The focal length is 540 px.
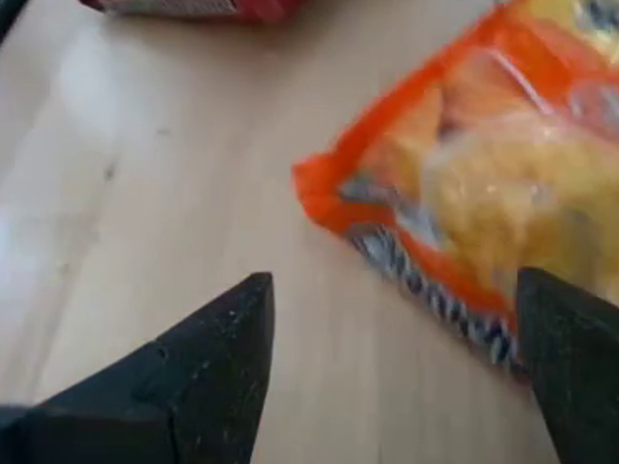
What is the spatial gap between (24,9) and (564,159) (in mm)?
281

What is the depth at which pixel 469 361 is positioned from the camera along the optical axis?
0.126 metres

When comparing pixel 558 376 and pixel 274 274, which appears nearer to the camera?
pixel 558 376

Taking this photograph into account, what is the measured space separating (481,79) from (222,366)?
92 millimetres

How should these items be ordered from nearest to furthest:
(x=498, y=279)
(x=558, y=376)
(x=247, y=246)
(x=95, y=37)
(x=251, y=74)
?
(x=558, y=376) < (x=498, y=279) < (x=247, y=246) < (x=251, y=74) < (x=95, y=37)

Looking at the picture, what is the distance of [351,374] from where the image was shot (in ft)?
0.433

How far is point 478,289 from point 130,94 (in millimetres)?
159

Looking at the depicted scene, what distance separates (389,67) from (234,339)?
0.134 metres

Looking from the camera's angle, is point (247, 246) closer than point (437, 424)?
No

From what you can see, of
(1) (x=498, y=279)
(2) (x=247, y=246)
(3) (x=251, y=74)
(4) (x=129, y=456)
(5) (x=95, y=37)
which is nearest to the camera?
(4) (x=129, y=456)

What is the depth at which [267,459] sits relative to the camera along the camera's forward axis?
127mm

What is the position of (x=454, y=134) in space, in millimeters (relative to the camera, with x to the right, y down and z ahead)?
(34, -23, 125)

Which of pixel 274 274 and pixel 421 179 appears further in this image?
pixel 274 274

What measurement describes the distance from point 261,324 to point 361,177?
0.189 feet

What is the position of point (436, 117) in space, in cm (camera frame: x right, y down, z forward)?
(3.1, -2.8, 12.9)

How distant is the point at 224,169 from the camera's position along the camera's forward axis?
18.0 centimetres

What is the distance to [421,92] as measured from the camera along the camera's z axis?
0.441 feet

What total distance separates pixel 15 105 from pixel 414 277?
0.190 meters

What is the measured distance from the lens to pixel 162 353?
0.074 metres

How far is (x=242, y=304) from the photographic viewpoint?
0.090 metres

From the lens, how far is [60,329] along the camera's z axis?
16.2cm

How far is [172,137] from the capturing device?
0.639 ft

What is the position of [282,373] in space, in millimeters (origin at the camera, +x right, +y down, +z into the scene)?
(-6, 35, 137)
